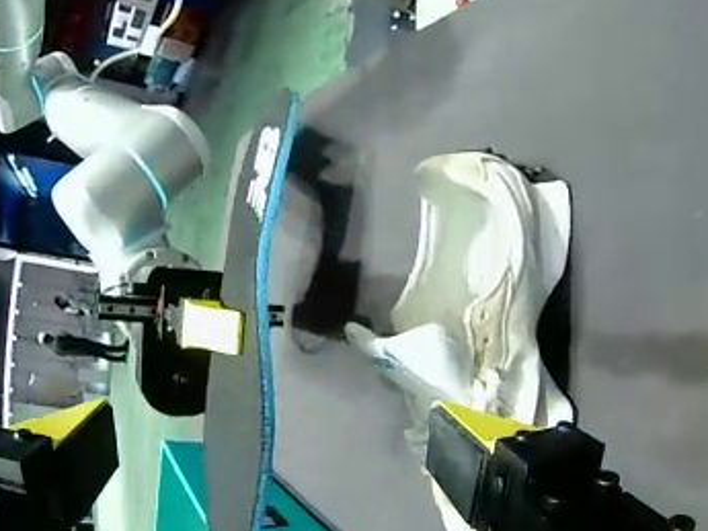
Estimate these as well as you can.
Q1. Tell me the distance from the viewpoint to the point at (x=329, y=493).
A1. In this image, the depth of the point at (x=329, y=493) is roughly 490 millimeters.

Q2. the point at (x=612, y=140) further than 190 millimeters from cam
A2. Yep

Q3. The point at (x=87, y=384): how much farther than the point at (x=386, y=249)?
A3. The difference in camera distance, the point at (x=87, y=384) minus the point at (x=386, y=249), is 5284 millimeters.

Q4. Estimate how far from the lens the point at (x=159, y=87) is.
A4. The distance between the lens and the point at (x=159, y=87) is 5359 millimeters.

